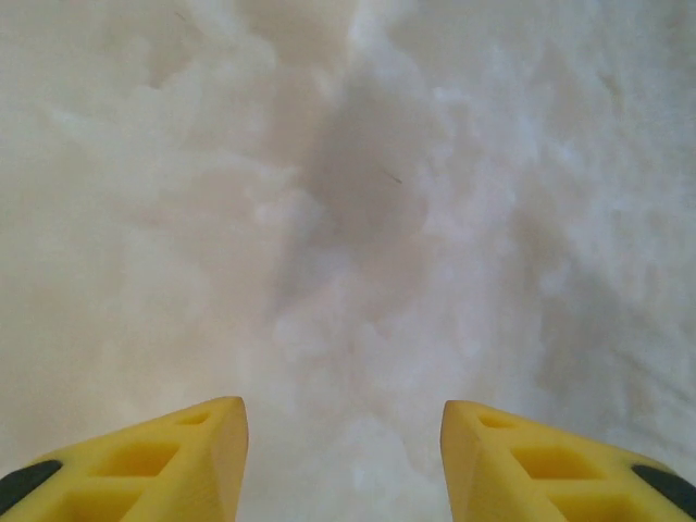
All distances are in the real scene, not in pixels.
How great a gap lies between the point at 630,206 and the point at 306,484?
0.22 meters

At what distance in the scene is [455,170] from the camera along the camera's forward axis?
156mm

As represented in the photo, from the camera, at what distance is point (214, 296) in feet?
0.36

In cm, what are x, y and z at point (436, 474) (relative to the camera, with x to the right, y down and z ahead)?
(3.5, 7.6, 15.4)

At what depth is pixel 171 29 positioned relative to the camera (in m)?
0.10

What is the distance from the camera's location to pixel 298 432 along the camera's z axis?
0.12 metres

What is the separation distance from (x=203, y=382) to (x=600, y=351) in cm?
19.7

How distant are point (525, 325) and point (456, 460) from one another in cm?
11.1

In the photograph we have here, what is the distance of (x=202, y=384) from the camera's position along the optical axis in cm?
11.0

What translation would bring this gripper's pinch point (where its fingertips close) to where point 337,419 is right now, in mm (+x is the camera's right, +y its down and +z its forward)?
(-2, 13, 38)

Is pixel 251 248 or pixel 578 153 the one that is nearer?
pixel 251 248

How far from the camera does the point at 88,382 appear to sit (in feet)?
0.31

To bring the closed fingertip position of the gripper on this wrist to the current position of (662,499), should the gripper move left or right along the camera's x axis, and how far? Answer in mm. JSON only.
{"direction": "right", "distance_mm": 42}

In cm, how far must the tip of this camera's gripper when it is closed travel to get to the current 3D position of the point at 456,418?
2.4

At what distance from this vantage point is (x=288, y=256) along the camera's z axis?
12.2 cm

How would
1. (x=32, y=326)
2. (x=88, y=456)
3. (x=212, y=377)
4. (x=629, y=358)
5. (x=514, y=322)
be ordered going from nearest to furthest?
(x=88, y=456) < (x=32, y=326) < (x=212, y=377) < (x=514, y=322) < (x=629, y=358)

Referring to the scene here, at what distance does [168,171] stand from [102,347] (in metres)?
0.04

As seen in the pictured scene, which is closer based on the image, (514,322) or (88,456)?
(88,456)

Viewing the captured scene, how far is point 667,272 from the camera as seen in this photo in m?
0.25

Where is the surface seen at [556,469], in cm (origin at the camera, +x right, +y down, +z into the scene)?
(3.7, 3.5, 7.3)

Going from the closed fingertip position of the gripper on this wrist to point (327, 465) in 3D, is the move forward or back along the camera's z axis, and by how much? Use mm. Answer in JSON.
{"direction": "forward", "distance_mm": 36}

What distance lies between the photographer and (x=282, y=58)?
119 mm

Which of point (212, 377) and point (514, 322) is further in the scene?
point (514, 322)

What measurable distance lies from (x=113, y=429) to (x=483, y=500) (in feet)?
0.27

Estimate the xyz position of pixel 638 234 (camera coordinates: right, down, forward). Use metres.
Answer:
(0.164, -0.017, 0.233)

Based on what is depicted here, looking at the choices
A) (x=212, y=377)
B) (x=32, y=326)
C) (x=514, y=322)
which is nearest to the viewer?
(x=32, y=326)

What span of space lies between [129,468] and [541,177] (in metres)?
0.18
